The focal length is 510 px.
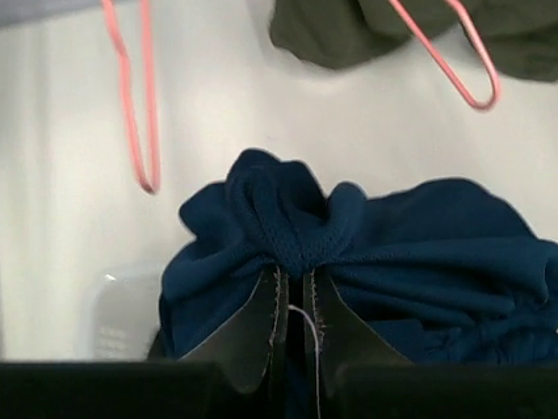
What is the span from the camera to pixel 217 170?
61.3 cm

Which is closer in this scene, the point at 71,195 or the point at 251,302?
the point at 251,302

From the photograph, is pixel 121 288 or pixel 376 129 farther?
pixel 376 129

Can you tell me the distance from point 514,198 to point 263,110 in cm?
31.6

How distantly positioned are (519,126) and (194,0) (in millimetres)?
464

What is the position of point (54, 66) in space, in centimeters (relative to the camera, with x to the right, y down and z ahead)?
(-29.7, -18.9, 69.1)

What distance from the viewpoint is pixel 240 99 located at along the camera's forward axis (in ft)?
2.13

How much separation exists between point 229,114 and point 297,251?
52.2 centimetres

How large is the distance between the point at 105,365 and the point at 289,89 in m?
0.64

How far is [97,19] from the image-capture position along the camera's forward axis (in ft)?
2.36

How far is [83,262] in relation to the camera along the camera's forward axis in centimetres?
58.2

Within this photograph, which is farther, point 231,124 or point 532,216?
point 231,124

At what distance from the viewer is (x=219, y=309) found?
0.15 meters

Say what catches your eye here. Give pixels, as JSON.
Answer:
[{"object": "deep navy shorts", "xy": [424, 258]}]

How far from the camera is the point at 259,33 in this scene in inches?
27.03

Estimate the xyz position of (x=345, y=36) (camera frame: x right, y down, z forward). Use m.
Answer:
(0.076, -0.198, 0.580)

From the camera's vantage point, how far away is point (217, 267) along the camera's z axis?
0.15 m

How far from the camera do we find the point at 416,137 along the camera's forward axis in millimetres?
610
